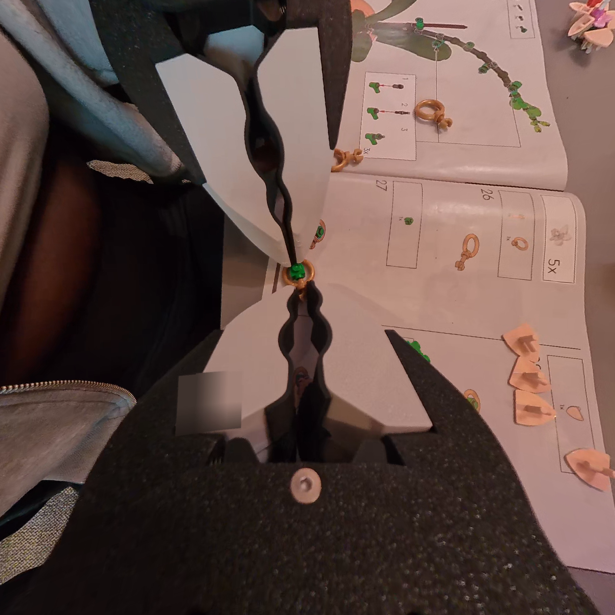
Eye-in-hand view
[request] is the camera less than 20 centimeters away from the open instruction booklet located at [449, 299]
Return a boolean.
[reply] True
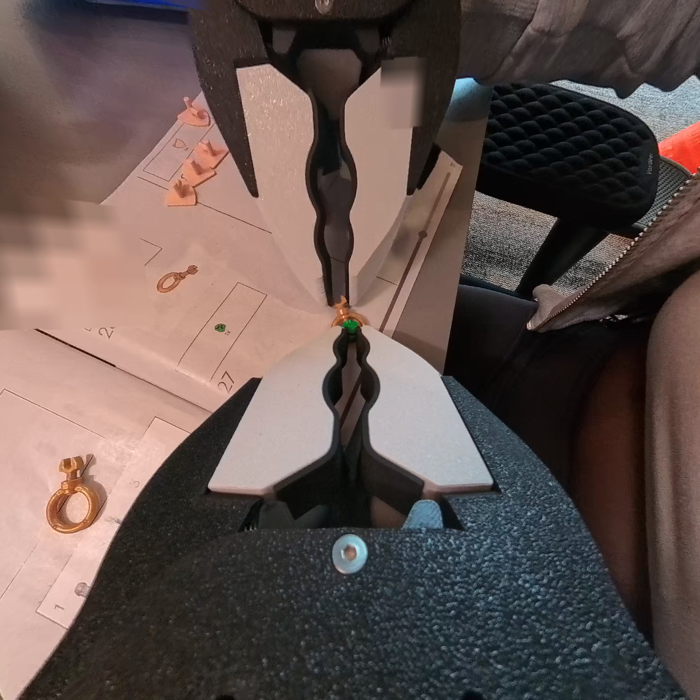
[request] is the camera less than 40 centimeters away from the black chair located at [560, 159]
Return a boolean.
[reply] True
